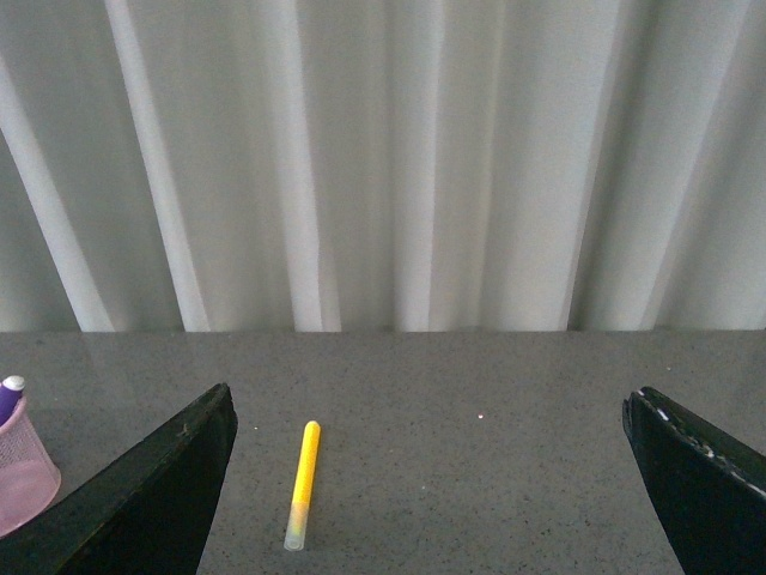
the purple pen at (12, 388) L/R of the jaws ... left
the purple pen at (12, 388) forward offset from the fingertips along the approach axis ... 22.2 centimetres
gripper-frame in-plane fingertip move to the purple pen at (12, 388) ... 31.7 centimetres left; 19.5 centimetres down
